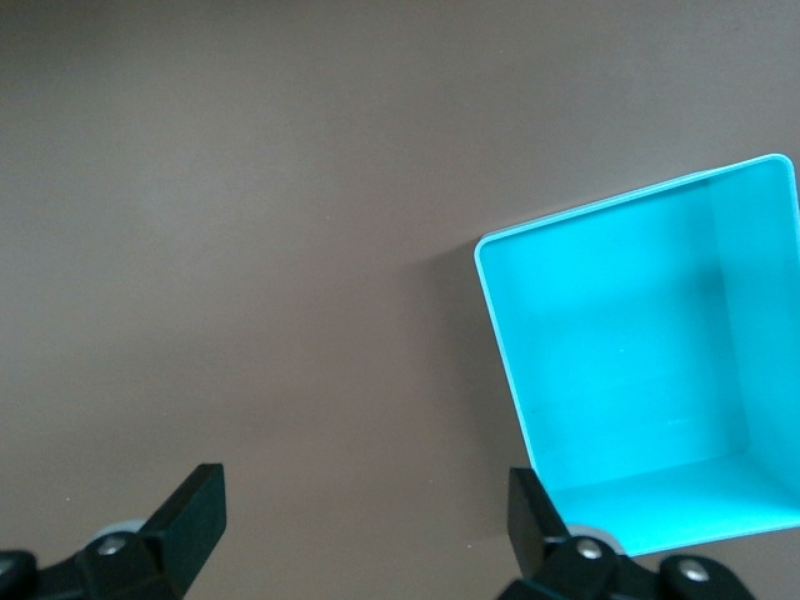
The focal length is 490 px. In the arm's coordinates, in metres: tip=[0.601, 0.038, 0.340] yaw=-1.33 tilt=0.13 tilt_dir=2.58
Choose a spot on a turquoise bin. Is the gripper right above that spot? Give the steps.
Turquoise bin: pixel (645, 305)
Going straight down, the gripper lands at: (421, 291)
Gap right in the picture ≈ 0.225 m
Gap up in the picture ≈ -0.014 m
Picture right, in the arm's axes = (cos(yaw), sin(yaw)) = (cos(-1.33), sin(-1.33)) = (0.238, -0.971)
Picture up, in the arm's axes = (-sin(yaw), cos(yaw)) = (0.971, 0.238)
Move = gap right × picture right + gap up × picture up = 0.225 × (0.238, -0.971) + (-0.014) × (0.971, 0.238) = (0.040, -0.222) m
Target = tip + move = (0.601, 0.038) + (0.040, -0.222) = (0.641, -0.184) m
Length of the move = √(0.040² + (-0.222)²) = 0.226 m
Lined up (within 0.02 m)? 0.226 ≥ 0.02, so no
